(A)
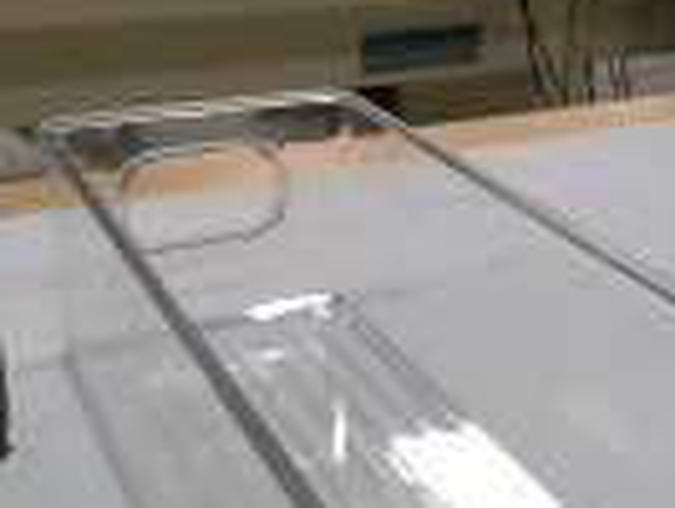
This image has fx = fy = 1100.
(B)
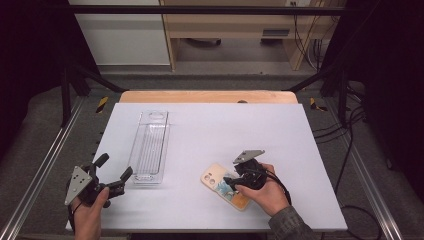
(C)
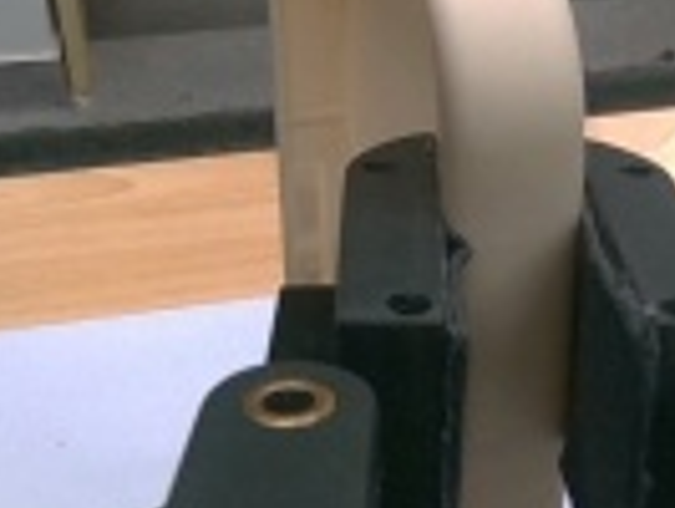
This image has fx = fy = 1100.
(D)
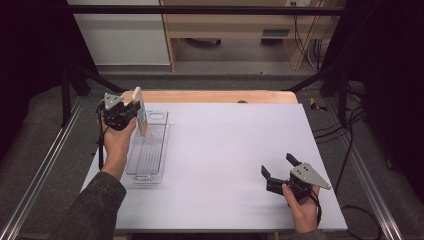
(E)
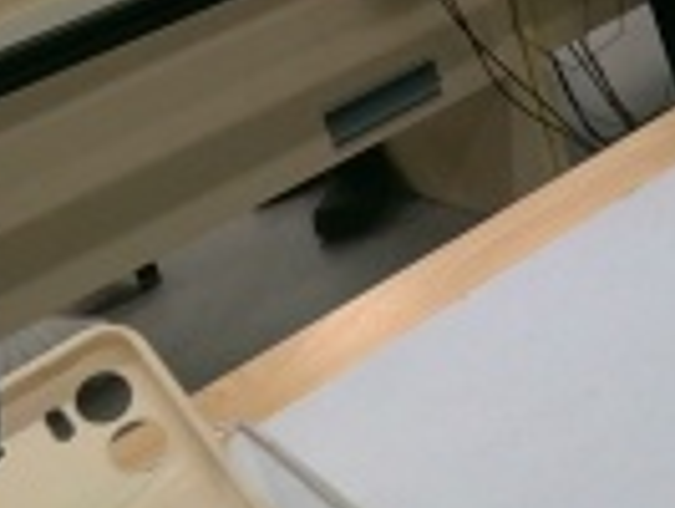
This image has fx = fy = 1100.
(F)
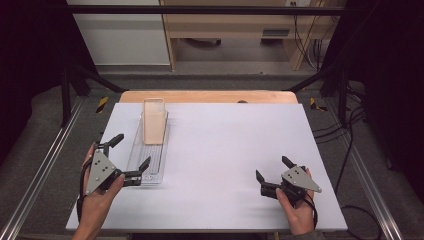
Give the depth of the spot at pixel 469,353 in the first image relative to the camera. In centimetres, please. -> 30 cm.
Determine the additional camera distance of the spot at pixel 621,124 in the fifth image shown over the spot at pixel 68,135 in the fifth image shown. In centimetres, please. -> 49 cm.
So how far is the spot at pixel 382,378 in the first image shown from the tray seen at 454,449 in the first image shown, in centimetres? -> 4 cm.
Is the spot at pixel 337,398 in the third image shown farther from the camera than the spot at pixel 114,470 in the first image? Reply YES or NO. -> NO.
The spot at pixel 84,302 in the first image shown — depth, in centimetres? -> 28 cm.
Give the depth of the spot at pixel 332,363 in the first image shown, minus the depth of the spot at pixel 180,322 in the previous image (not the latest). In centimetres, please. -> -182 cm.
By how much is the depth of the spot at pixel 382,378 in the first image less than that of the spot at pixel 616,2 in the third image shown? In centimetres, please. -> 136 cm.
